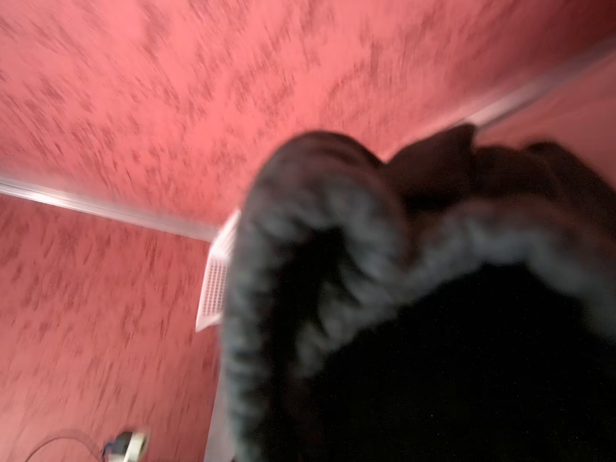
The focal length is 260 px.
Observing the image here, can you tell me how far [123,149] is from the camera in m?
0.475

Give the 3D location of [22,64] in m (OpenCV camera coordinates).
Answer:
(-0.337, -0.185, 0.314)

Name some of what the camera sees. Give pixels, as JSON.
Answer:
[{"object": "white perforated basket", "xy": [218, 275]}, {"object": "black shorts", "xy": [432, 320]}]

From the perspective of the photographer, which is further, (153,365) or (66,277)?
(153,365)

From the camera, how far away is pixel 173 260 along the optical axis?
91.9cm

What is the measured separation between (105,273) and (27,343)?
0.721 ft

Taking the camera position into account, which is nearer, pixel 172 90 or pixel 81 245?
pixel 172 90

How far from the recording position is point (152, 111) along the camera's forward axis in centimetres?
36.5

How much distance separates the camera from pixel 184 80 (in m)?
0.306

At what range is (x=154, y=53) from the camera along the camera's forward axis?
277mm

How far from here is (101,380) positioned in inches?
30.38

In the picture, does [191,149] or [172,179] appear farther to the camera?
[172,179]

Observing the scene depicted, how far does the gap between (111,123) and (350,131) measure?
1.191 ft

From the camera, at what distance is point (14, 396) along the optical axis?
0.684 m

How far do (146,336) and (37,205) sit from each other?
1.531 feet

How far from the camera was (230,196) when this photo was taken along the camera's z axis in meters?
0.626

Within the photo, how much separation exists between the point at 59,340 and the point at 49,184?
400mm

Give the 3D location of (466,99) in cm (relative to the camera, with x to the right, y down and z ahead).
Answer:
(17.6, -13.7, 27.7)
